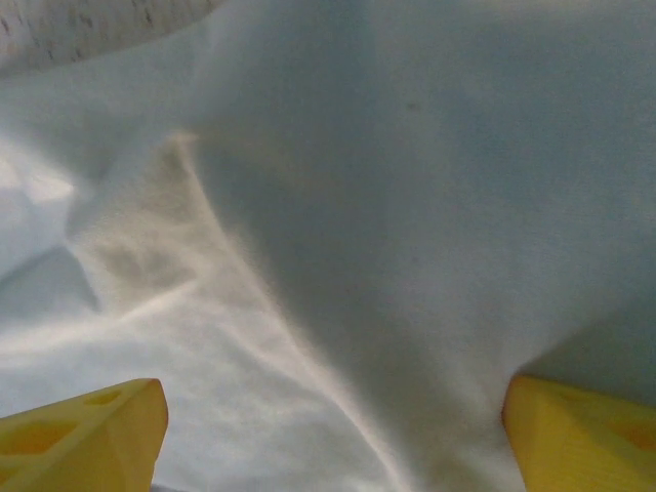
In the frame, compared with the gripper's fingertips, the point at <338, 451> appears lower.
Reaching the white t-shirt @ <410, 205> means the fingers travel 0.016 m right, 0.042 m up and 0.015 m forward.
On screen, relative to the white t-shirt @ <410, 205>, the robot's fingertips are lower.
